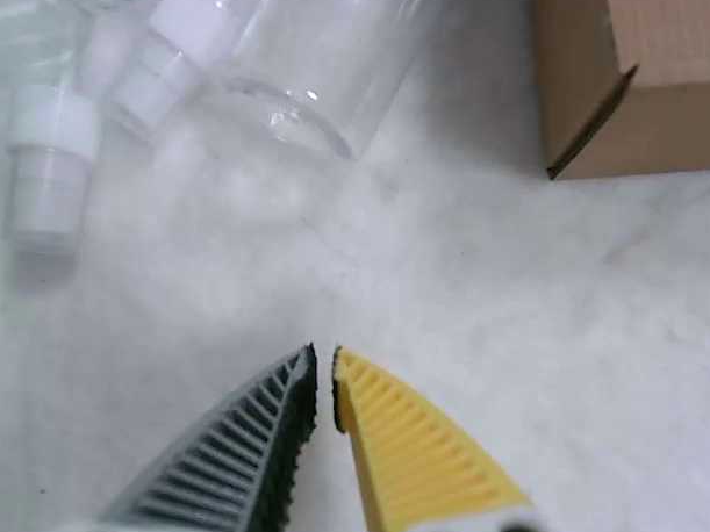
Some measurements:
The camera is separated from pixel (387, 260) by 0.171 metres.
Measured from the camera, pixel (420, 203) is 0.174 metres away.
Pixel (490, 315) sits 0.165 metres from the camera.
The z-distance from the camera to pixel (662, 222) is 0.166 metres.
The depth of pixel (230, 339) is 0.171 metres.
